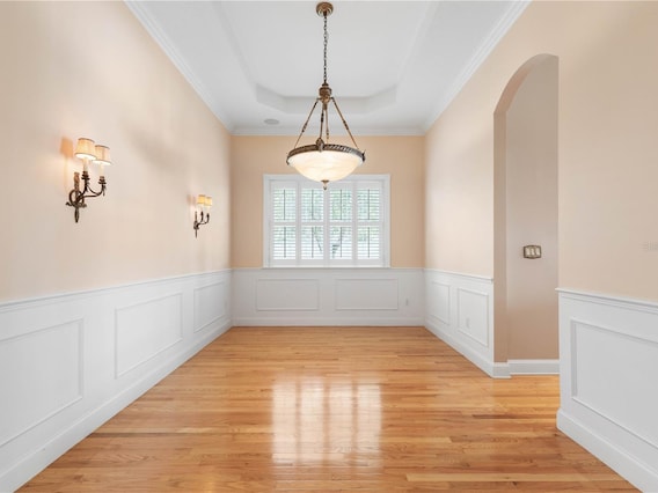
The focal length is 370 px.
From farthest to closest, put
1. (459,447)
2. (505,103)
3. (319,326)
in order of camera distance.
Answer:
(319,326) > (505,103) > (459,447)

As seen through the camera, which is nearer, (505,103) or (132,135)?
(132,135)

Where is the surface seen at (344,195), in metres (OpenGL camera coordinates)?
(0.25, 0.85, -6.19)

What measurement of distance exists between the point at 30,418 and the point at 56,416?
190 millimetres

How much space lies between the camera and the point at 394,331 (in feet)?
18.5

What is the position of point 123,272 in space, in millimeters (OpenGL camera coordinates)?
(-1575, -199, -2784)

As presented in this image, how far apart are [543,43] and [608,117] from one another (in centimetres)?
98

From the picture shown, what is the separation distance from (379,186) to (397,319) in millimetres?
2190

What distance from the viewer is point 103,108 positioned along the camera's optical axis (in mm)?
2545

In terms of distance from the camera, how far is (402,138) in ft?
20.0

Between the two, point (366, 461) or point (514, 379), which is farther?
point (514, 379)

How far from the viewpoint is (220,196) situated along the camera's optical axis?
538 centimetres

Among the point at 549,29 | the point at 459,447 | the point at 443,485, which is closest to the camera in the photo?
the point at 443,485

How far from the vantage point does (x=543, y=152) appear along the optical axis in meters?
3.81

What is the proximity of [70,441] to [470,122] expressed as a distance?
14.7ft

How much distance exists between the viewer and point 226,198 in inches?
224

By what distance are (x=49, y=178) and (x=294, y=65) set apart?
3.10 metres

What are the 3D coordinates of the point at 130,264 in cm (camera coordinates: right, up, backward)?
(-157, -14, -288)

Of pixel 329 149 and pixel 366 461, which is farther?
pixel 329 149

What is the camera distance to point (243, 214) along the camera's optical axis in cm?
602

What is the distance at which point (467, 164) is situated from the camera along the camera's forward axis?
4.27m

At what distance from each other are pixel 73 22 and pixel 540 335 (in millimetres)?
4535

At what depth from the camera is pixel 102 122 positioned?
253cm
